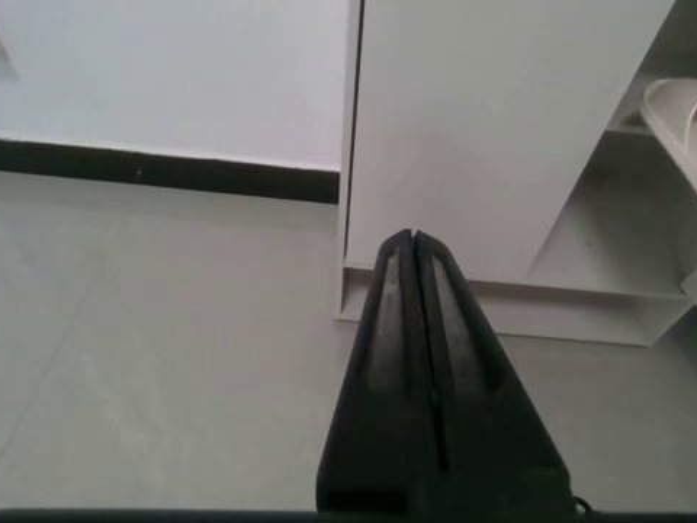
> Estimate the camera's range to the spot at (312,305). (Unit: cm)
about 78.2 centimeters
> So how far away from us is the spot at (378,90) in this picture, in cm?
about 46.2 centimeters
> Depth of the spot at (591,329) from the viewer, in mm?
about 779 millimeters
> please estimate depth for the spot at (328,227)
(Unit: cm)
about 85.5 centimeters
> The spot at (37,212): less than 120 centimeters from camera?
yes
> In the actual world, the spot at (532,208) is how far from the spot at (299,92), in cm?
about 42.2 centimeters
